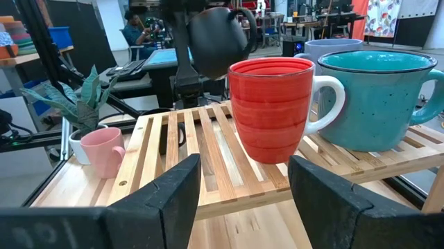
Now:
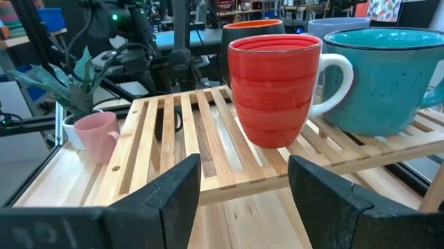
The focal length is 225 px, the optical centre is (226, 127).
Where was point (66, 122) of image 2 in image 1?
[72, 138]
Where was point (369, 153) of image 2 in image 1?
[363, 168]
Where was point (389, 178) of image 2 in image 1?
[388, 191]
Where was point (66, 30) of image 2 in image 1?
[72, 47]
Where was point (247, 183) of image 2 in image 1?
[247, 197]
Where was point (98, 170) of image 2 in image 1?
[102, 185]
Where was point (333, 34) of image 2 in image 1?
[326, 56]
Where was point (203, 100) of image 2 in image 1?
[205, 117]
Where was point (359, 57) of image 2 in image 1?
[350, 79]
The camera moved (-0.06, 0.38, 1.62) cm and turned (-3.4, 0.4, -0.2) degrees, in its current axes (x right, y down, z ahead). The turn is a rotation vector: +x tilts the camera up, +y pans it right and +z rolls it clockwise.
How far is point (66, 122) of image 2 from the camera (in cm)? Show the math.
Match in image 1: (72, 138)
Lens distortion: small
Corrected for the turn = (72, 138) rotated by (3.4, -0.4, 0.2) degrees = (70, 124)
Shift in x = 70 - 66 = 4 px, too small to triangulate
Depth ≈ 63.4 cm
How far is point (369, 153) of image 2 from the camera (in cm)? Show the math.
Match in image 1: (363, 168)
Lens distortion: small
Corrected for the turn = (363, 168) rotated by (3.4, -0.4, 0.2) degrees = (360, 155)
Shift in x = 360 - 369 = -9 px, too small to triangulate
Depth ≈ 23.5 cm
